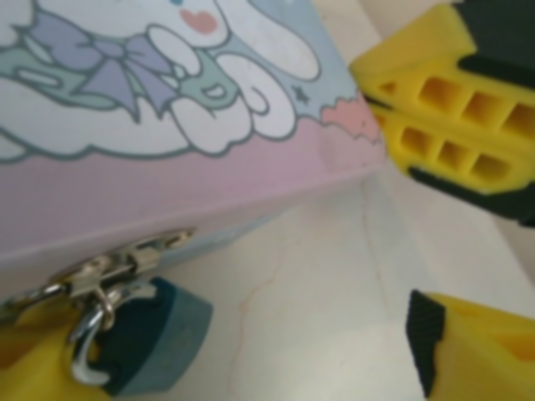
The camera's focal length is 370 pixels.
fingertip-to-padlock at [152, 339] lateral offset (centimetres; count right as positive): -2.5
